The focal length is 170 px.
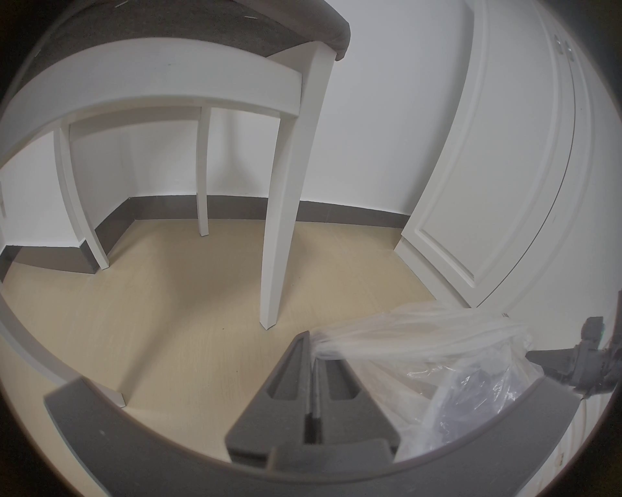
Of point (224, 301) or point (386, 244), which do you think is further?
point (386, 244)

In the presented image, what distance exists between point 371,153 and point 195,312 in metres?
0.772

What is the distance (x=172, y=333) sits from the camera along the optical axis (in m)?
0.244

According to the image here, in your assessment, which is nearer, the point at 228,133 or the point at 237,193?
the point at 228,133

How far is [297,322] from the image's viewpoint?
34.6 centimetres

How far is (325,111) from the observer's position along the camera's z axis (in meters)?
0.458

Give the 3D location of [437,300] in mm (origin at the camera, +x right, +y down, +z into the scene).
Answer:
(456, 185, 500)

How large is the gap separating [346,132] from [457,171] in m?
0.404

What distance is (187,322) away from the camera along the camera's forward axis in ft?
0.892

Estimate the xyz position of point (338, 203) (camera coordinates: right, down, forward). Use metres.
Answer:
(0.121, -0.198, 0.708)

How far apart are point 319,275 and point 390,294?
229 mm

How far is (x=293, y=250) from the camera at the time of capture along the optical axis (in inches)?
21.34

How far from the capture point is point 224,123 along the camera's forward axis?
396 millimetres

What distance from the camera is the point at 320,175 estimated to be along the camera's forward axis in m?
0.604

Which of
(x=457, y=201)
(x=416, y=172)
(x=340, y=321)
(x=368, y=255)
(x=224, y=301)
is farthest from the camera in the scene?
(x=416, y=172)

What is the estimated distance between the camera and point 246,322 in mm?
314

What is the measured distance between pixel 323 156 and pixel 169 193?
56.4cm

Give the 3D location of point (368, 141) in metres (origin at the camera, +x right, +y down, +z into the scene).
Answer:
(0.225, -0.419, 0.562)

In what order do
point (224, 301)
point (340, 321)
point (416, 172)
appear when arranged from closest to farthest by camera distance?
1. point (224, 301)
2. point (340, 321)
3. point (416, 172)

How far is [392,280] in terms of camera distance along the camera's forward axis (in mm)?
538

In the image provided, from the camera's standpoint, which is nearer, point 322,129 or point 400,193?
point 322,129

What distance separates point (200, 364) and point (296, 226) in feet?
1.792

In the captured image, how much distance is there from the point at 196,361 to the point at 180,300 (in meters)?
0.143
